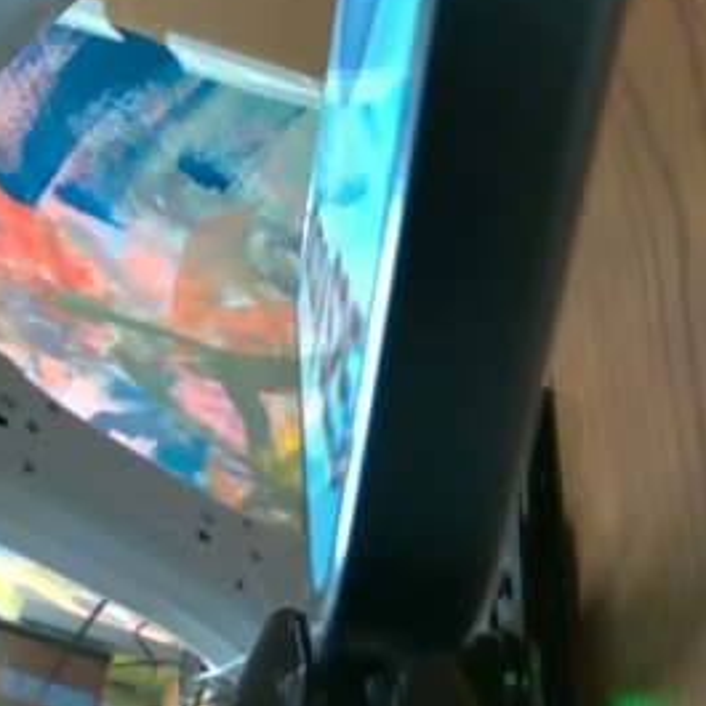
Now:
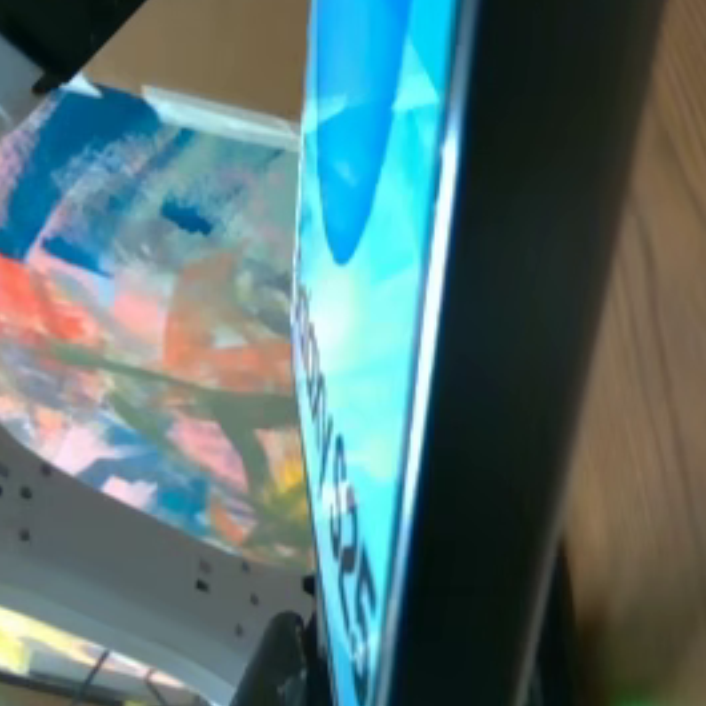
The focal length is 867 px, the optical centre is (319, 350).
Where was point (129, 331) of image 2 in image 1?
[137, 285]
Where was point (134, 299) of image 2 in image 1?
[145, 253]
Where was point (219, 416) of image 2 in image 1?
[223, 377]
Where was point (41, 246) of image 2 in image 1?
[53, 192]
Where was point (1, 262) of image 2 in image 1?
[12, 206]
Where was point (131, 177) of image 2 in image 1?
[150, 126]
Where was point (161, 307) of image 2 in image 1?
[171, 262]
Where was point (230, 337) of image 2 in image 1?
[239, 296]
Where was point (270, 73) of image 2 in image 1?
[297, 28]
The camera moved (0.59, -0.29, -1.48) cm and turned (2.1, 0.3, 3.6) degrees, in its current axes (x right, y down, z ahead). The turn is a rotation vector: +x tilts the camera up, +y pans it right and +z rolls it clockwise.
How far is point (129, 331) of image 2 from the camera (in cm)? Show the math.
Match in image 1: (137, 285)
Lens distortion: small
Without the rotation = (137, 285) rotated by (-2.1, -0.3, -3.6) degrees = (130, 328)
Shift in y = 328 - 331 = -3 px, too small to triangulate
Depth by eye ≈ 111.7 cm
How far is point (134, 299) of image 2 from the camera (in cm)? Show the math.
Match in image 1: (145, 253)
Lens distortion: small
Without the rotation = (145, 253) rotated by (-2.1, -0.3, -3.6) degrees = (136, 296)
Shift in y = 296 - 299 = -3 px, too small to triangulate
Depth by eye ≈ 107.7 cm
